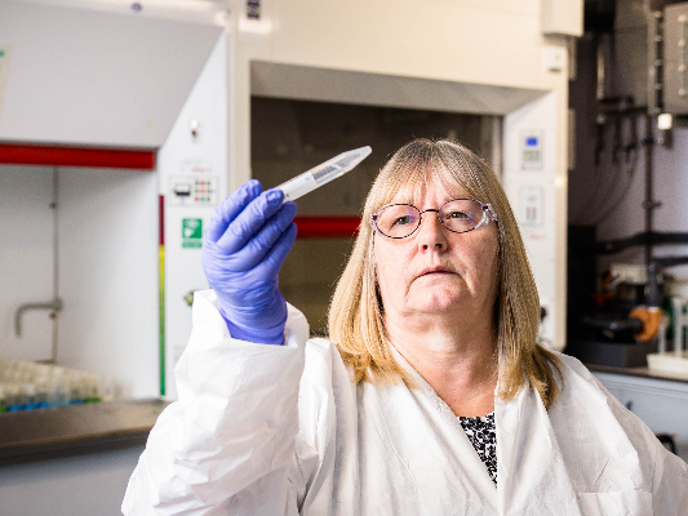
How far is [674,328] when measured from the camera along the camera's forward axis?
3.88 metres

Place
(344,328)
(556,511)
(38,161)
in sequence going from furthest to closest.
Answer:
1. (38,161)
2. (344,328)
3. (556,511)

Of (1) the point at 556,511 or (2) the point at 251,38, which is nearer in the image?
(1) the point at 556,511

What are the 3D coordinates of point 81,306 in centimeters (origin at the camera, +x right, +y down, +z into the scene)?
(-88, 16, 317)

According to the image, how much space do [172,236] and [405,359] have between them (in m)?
1.60

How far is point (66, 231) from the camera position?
321 centimetres

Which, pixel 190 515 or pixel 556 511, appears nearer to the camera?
pixel 190 515

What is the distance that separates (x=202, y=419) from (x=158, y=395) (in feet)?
6.79

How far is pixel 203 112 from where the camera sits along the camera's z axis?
112 inches

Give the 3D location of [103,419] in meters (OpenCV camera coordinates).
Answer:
(-0.69, 0.47, 2.71)

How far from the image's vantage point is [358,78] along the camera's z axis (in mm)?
3082

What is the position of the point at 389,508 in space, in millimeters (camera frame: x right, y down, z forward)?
(60, 332, 1205)

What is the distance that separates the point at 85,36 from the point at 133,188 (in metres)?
0.57

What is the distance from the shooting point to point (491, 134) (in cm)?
367

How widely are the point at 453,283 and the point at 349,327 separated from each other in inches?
8.9

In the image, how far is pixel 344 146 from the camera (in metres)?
3.36

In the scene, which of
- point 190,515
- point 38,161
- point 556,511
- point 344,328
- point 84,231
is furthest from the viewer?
point 84,231

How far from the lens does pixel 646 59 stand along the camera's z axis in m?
4.03

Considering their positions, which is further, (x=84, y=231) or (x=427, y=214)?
(x=84, y=231)

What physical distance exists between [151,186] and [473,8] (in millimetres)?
1310

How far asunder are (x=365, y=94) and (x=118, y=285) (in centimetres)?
106

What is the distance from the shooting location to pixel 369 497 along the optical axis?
121 cm

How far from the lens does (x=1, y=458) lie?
8.01ft
